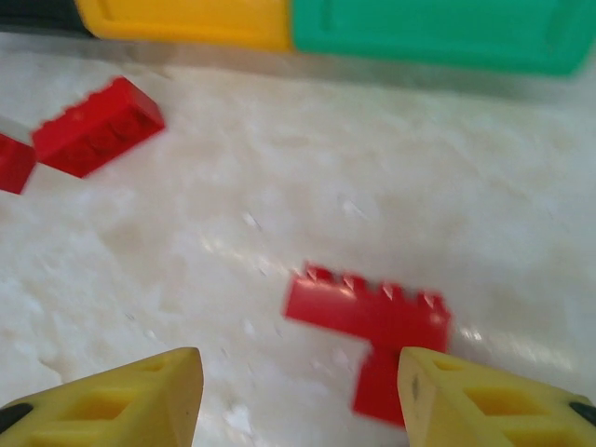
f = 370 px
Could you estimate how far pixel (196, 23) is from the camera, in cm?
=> ~18.1 centimetres
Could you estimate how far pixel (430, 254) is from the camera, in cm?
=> ~16.9 centimetres
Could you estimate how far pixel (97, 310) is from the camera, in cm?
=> ~20.5 centimetres
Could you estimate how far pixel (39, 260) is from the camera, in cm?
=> ~22.1 centimetres
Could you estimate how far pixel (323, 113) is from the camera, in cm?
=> ~19.5 centimetres
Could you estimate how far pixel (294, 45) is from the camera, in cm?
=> ~17.1 centimetres
